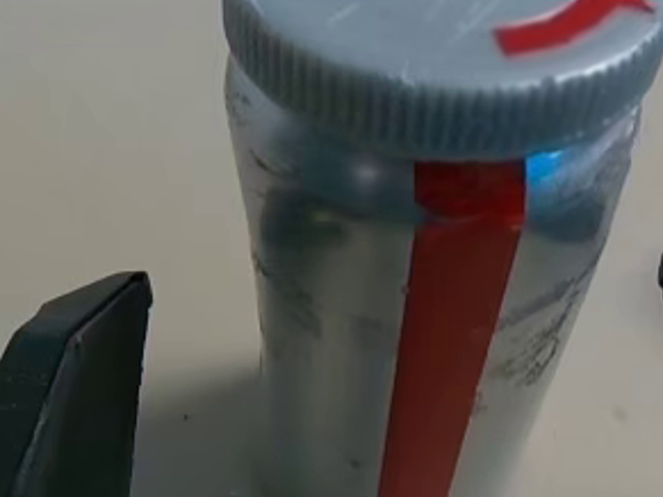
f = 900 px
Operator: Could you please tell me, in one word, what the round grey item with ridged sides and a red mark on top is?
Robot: Lid
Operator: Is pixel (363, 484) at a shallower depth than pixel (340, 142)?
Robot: no
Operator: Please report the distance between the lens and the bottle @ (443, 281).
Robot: 3.8 in
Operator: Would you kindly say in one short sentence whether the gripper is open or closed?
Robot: The gripper is open.
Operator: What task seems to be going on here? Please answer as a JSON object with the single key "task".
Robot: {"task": "positioning the gripper around a silver container with a red stripe, apparently to grasp it"}
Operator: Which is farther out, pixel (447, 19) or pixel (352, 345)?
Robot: pixel (352, 345)
